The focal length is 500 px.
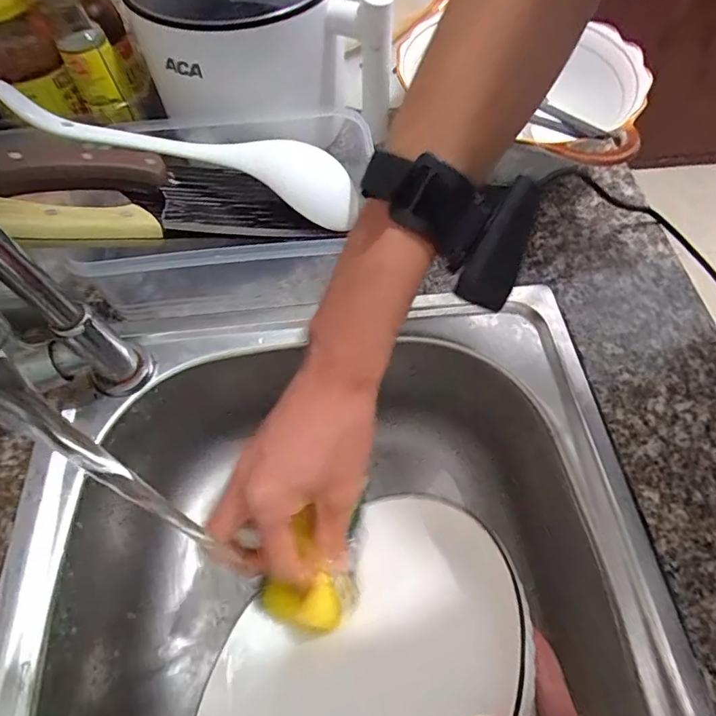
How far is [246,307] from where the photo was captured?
0.372 meters

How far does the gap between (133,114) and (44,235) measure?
0.182m

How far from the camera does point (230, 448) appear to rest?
17.41 inches

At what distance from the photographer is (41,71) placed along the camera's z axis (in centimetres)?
38.8

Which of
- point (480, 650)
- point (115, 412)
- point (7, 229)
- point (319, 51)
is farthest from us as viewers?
point (319, 51)

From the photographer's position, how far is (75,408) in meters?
0.334

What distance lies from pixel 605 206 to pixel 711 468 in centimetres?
23.1

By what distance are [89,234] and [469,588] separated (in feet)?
0.968

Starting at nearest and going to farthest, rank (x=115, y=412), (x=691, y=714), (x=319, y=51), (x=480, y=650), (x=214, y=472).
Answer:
(x=480, y=650)
(x=691, y=714)
(x=115, y=412)
(x=319, y=51)
(x=214, y=472)

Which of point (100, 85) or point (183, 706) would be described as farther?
point (100, 85)

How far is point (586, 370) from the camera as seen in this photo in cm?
34.6

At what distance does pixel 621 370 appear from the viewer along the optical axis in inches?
13.64

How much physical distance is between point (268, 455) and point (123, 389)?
13.8 centimetres

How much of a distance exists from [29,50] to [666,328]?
51.9 cm

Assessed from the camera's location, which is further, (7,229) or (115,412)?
(115,412)

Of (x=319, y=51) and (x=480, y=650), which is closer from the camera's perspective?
(x=480, y=650)

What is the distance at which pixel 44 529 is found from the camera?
0.293 metres

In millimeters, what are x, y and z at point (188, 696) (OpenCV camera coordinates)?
(-125, 249, 367)

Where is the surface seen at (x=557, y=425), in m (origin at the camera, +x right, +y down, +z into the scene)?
(0.130, 0.044, 0.325)

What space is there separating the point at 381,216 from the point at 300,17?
0.668 ft

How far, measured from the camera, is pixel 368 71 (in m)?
0.381

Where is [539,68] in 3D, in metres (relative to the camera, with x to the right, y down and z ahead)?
(0.087, -0.139, 0.237)

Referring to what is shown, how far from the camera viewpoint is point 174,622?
1.267 ft
